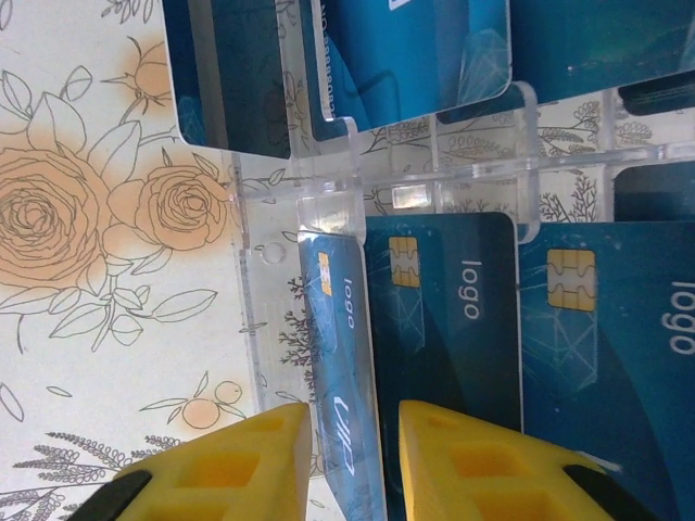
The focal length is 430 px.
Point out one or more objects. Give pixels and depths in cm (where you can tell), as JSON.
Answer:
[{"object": "clear plastic rack", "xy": [326, 174]}, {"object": "outermost card", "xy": [342, 413], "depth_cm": 11.1}]

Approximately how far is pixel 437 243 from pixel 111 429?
12.0 cm

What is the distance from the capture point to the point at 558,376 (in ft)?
0.250

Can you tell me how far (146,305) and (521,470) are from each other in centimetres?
11.4

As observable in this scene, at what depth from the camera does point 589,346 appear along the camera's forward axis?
7.2 cm

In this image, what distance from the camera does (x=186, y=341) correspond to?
135 millimetres

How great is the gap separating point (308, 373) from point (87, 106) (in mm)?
106

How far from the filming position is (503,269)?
0.077 meters

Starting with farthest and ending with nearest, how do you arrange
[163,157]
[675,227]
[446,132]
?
[163,157] → [446,132] → [675,227]

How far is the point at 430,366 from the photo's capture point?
0.090m

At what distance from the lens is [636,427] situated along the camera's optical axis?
69mm

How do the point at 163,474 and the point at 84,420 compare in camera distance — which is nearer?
the point at 163,474

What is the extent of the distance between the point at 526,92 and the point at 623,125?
18 millimetres

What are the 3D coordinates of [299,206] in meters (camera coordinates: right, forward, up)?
(-0.016, 0.132, 0.017)

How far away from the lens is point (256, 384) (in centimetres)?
14.1

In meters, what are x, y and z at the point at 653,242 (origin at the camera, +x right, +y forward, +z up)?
(0.046, 0.064, 0.003)

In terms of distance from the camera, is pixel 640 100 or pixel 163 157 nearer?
pixel 640 100

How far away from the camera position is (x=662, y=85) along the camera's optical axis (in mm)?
67
